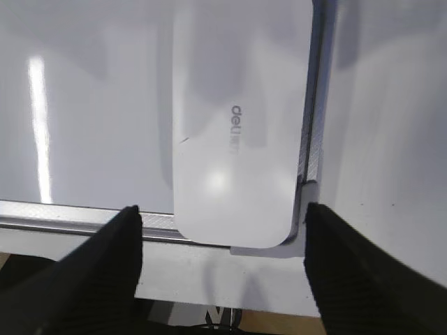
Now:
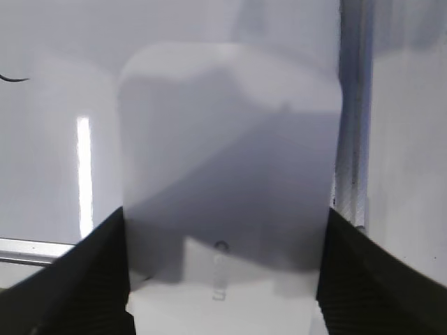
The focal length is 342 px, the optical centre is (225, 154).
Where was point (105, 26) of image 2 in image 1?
out of view
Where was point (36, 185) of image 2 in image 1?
out of view
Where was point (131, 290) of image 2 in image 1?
moved
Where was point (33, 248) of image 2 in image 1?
out of view
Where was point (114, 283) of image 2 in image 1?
on the gripper
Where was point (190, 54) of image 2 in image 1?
out of view
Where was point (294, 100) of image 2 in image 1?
out of view
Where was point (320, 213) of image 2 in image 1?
moved
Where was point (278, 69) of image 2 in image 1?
out of view
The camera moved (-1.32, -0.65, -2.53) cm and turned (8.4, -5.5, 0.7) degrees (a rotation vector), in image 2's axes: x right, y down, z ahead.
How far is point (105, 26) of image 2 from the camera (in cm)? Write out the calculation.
Match in image 1: out of view, so can't triangulate
Estimated depth: about 23.6 cm
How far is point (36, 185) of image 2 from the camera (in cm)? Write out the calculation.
Match in image 1: out of view, so can't triangulate
Estimated depth: about 26.0 cm
